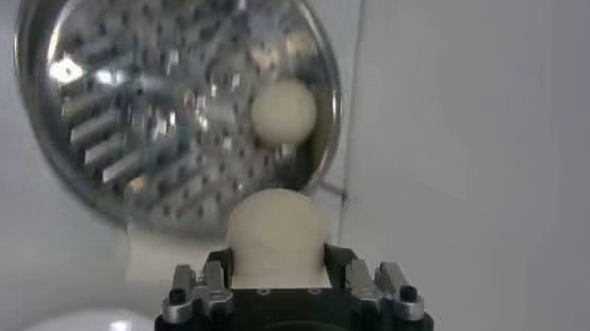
What gripper opening do I need for the resting bun seen at (283, 110), in cm? Answer: 7.2cm
Who is nearer to the camera, the resting bun seen at (283, 110) or the held bun seen at (275, 222)? Answer: the held bun
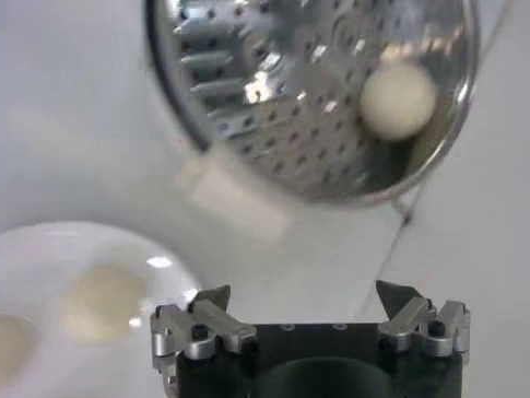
What gripper opening do I need for the baozi, in cm? Answer: 8.1cm
